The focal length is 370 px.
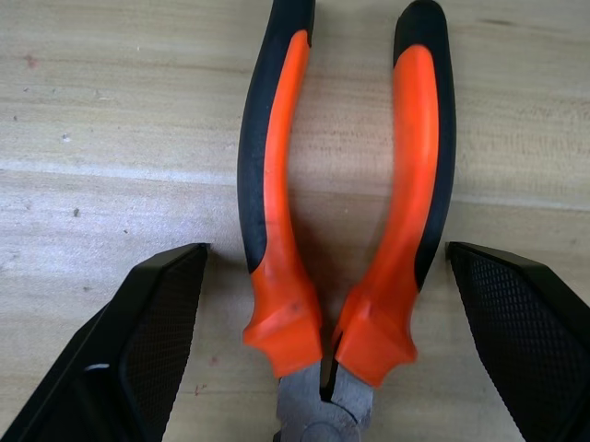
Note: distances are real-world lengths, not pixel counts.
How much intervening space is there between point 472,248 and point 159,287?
0.072 meters

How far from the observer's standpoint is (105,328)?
62mm

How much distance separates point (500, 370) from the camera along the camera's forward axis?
7.8cm

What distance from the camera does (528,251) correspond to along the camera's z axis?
0.112 metres

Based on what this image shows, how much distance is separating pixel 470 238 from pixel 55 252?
0.124 meters

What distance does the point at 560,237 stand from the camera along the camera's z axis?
4.46 inches

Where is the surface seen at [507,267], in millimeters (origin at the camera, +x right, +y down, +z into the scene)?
(46, 10, 76)

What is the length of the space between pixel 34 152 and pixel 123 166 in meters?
0.027

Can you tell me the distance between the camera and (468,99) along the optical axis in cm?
11.5

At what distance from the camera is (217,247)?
0.107m

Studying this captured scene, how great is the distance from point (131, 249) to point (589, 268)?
0.462 feet

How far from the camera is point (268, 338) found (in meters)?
0.086

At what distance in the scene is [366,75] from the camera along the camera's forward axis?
112mm

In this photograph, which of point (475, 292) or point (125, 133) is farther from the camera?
point (125, 133)

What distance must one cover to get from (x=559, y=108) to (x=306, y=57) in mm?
87

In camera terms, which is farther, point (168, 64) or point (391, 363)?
point (168, 64)

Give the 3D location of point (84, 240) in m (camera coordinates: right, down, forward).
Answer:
(-0.061, 0.006, 0.106)

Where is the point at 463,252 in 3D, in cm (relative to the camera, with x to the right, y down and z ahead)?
(4.3, 0.8, 9.0)

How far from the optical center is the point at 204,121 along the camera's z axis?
11.0cm

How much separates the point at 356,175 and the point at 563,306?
0.200ft
